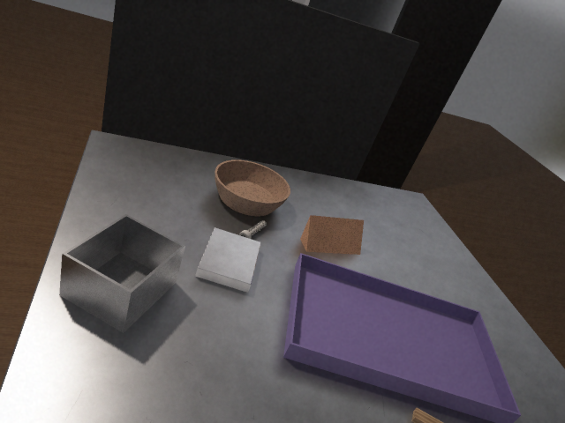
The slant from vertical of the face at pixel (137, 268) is 89°.
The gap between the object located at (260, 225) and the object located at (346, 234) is 6.6 cm.
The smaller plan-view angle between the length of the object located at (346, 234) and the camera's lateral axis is 17°.
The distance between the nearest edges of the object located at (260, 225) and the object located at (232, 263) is 0.5 cm.
